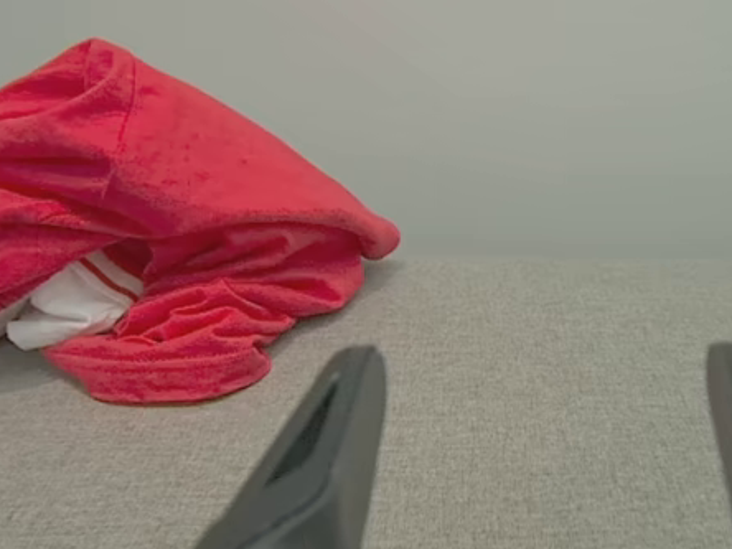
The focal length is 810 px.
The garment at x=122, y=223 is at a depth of thirty-six centimetres.
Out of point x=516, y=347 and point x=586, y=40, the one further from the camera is point x=586, y=40.
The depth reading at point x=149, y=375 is thirty-five centimetres.
